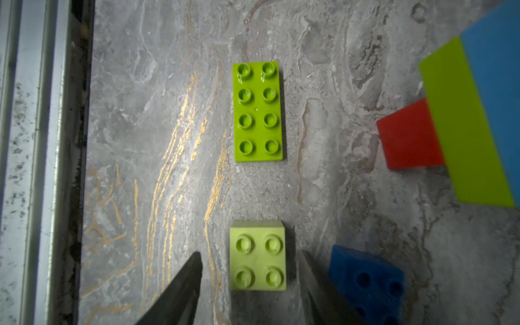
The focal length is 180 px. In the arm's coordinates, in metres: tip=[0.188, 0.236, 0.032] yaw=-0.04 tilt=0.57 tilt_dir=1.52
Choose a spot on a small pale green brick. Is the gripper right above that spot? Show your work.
Small pale green brick: at (257, 262)
Where the gripper would land: (253, 256)
Error right in the image ≈ 0.002 m
Error up in the image ≈ -0.003 m
Image right, in the arm's axes = (cos(yaw), sin(yaw)) = (cos(-0.04), sin(-0.04)) = (0.999, -0.040)
Image up, in the arm's axes = (-sin(yaw), cos(yaw)) = (0.040, 0.999)
Move = error right × image right + error up × image up = 0.002 × (0.999, -0.040) + (-0.003) × (0.040, 0.999) = (0.002, -0.003) m
Goal = tip + move = (0.188, 0.236) + (0.002, -0.003) = (0.190, 0.233) m
Distance to move = √(0.002² + (-0.003)²) = 0.004 m
Lined up (within 0.02 m)? 0.004 < 0.02, so yes
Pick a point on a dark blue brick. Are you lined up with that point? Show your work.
Dark blue brick: at (369, 283)
Where the gripper would land: (253, 256)
Error right in the image ≈ 0.061 m
Error up in the image ≈ -0.011 m
Image right, in the arm's axes = (cos(yaw), sin(yaw)) = (cos(-0.04), sin(-0.04)) = (0.999, -0.040)
Image up, in the arm's axes = (-sin(yaw), cos(yaw)) = (0.040, 0.999)
Move = error right × image right + error up × image up = 0.061 × (0.999, -0.040) + (-0.011) × (0.040, 0.999) = (0.060, -0.013) m
Goal = tip + move = (0.188, 0.236) + (0.060, -0.013) = (0.248, 0.223) m
Distance to move = √(0.060² + (-0.013)²) = 0.061 m
Lined up (within 0.02 m)? 0.061 ≥ 0.02, so no
